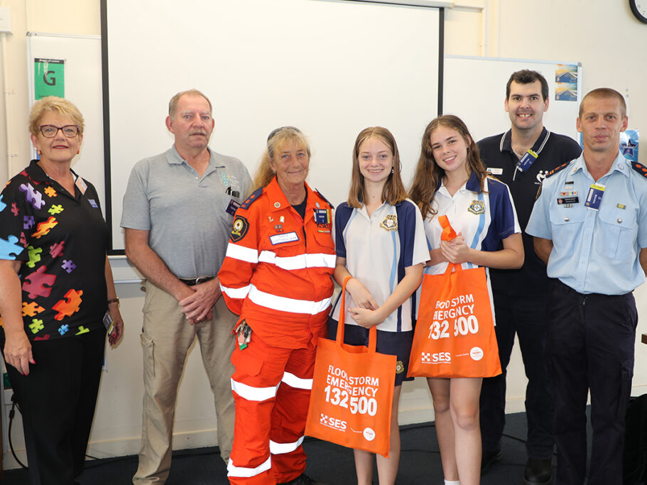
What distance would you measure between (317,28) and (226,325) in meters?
1.96

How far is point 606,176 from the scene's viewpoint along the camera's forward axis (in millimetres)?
2183

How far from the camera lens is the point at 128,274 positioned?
311 cm

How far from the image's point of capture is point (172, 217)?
2514 mm

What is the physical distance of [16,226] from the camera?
2010 millimetres

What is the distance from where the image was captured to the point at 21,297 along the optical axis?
81.5 inches

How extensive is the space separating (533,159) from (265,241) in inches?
60.4

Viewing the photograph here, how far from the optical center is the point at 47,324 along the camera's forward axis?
209cm

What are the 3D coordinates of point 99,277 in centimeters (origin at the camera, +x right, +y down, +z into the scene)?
(-100, 15, 227)

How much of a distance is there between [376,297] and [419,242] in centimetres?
30

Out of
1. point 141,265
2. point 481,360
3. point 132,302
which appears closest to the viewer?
point 481,360

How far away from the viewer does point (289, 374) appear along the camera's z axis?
2.39m

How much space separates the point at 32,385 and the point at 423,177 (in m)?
1.88

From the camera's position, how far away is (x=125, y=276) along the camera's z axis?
310 centimetres

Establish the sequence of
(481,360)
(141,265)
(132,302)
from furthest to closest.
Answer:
(132,302) > (141,265) > (481,360)

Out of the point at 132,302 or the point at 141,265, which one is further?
the point at 132,302

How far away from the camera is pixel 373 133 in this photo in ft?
7.16

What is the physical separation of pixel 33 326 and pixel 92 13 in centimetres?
190

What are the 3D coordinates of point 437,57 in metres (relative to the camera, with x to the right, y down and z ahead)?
(0.78, -1.26, 3.44)

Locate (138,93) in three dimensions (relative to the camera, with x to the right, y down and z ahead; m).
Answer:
(-1.10, -0.89, 3.03)

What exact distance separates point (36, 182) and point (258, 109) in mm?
1470

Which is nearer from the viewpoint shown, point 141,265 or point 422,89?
point 141,265

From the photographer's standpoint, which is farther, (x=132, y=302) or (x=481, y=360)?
(x=132, y=302)
